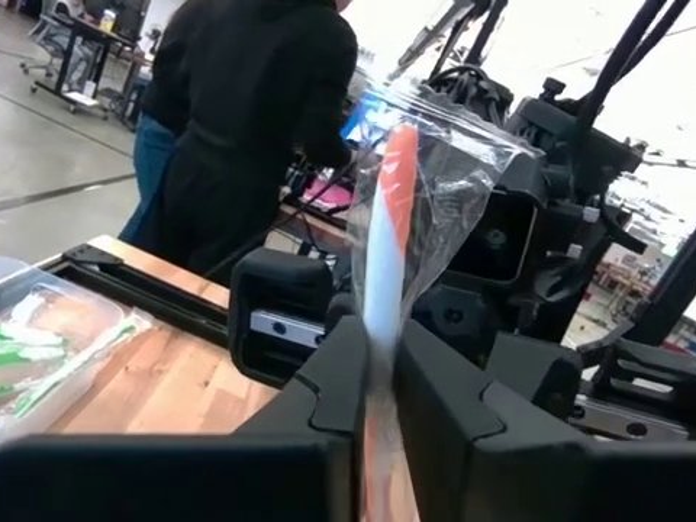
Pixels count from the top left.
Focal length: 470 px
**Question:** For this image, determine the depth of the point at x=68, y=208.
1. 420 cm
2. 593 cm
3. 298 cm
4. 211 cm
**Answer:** 3

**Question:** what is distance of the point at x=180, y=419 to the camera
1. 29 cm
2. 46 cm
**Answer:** 2

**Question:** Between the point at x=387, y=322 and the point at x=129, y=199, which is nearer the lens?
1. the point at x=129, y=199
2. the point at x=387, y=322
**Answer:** 2

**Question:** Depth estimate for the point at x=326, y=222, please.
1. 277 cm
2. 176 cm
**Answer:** 2

